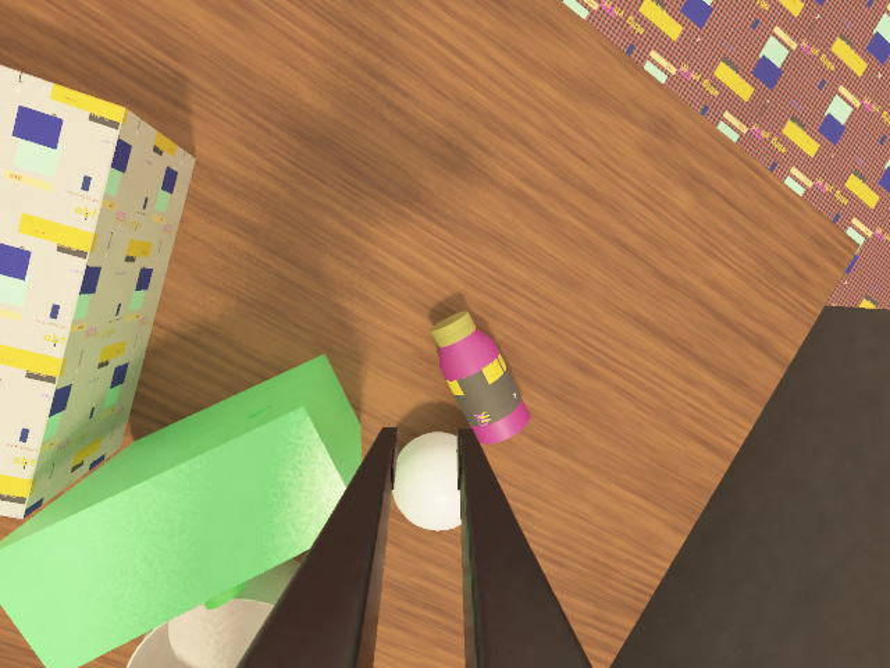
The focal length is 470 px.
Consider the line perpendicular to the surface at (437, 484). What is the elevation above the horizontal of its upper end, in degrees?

68 degrees.

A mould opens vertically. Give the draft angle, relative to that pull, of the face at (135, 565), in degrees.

90 degrees.

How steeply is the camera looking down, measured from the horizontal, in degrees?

77 degrees.

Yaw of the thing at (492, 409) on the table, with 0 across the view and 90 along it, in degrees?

63 degrees.

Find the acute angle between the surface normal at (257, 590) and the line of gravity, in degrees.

89 degrees.

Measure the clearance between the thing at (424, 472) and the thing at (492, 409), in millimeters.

7 millimeters.

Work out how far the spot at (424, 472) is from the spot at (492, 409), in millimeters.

63 millimeters.

